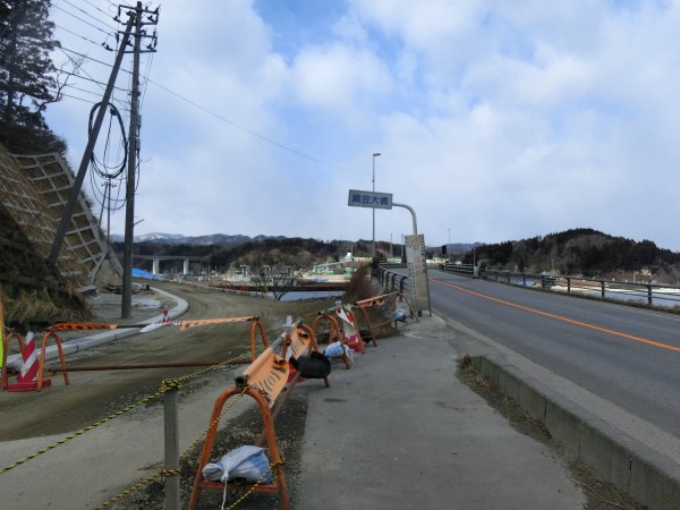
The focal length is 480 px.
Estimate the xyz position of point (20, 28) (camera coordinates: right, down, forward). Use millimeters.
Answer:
(-21596, -15305, 32438)

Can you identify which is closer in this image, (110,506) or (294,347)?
(110,506)

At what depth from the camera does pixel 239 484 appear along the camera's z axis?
3.18m

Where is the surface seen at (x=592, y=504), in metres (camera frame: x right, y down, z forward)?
(1.73, 1.72, 3.29)

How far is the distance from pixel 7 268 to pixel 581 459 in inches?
579

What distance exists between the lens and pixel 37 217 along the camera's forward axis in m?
22.6

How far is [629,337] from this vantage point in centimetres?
1121

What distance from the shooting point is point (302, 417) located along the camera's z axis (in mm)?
5375

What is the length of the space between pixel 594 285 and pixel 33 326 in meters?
24.3

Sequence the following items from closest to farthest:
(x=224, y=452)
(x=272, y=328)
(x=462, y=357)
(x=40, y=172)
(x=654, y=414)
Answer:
(x=224, y=452)
(x=654, y=414)
(x=462, y=357)
(x=272, y=328)
(x=40, y=172)

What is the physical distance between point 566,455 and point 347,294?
53.6ft

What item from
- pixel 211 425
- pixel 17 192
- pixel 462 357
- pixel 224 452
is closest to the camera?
pixel 211 425

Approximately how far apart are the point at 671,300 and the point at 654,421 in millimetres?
15006

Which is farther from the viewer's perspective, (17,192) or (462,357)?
(17,192)

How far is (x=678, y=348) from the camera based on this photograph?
9.70 meters

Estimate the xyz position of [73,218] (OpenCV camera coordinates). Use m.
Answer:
(-15.65, -2.16, 28.09)

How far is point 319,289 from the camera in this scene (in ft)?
172

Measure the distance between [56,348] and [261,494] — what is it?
8.87 meters

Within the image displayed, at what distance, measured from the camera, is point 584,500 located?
336cm

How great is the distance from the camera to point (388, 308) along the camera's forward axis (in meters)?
14.3

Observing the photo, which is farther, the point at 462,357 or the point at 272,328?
the point at 272,328

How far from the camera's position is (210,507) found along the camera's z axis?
334cm

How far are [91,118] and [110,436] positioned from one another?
15666 mm
